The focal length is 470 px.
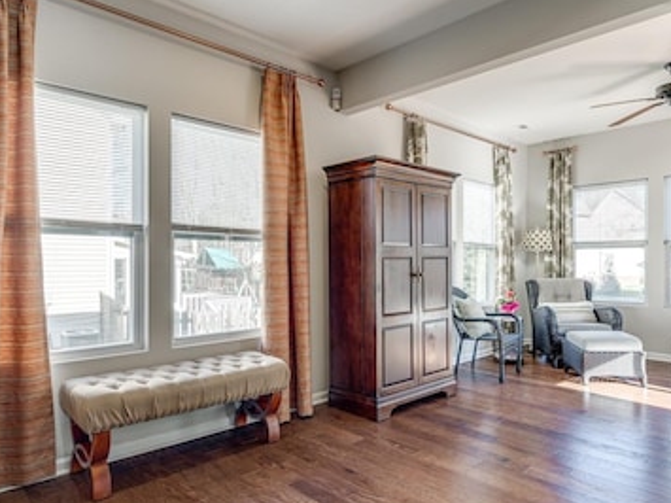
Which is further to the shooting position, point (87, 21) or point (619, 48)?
point (619, 48)

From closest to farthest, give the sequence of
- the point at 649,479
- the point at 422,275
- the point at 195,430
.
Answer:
the point at 649,479 < the point at 195,430 < the point at 422,275

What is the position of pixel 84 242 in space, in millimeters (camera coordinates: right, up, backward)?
(-1428, 42, -2728)

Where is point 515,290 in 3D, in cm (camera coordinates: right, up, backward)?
(241, -53, -621)

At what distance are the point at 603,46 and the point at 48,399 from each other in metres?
4.25

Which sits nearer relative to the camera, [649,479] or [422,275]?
[649,479]

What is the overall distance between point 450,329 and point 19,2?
12.0 ft

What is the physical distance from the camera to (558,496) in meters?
2.25

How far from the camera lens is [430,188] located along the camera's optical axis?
392 cm

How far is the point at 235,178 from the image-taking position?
3383mm

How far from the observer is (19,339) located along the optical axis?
2.36 metres

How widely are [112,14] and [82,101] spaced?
54 cm

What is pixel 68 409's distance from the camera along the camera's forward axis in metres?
2.42

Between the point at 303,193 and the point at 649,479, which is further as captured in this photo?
the point at 303,193

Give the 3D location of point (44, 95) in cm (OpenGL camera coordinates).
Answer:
(-156, 83, -261)

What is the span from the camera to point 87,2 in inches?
105

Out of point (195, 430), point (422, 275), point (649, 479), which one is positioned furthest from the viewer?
point (422, 275)

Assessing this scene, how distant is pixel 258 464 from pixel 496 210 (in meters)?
4.51

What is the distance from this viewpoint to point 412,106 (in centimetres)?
478

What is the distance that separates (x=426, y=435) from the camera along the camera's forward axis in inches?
122

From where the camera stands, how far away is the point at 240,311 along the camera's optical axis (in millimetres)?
3404

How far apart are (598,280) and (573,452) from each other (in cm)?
382

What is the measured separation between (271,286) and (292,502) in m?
1.50
